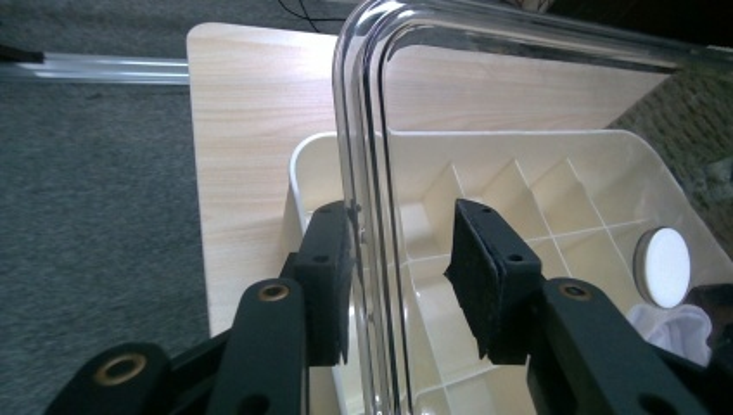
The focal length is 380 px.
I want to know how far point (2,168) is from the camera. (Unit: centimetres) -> From the viewpoint of this photo, point (2,168) is 78.9 cm away.
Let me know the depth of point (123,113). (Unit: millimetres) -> The z-distance from the camera to point (123,113) is 933 mm.
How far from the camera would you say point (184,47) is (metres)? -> Point (184,47) is at a depth of 1.092 m.
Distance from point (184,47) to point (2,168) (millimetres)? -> The distance from point (2,168) to point (184,47) is 545 mm.
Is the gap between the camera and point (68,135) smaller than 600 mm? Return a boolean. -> False
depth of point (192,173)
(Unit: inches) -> From the viewpoint of this photo, point (192,173) is 36.3 in away.
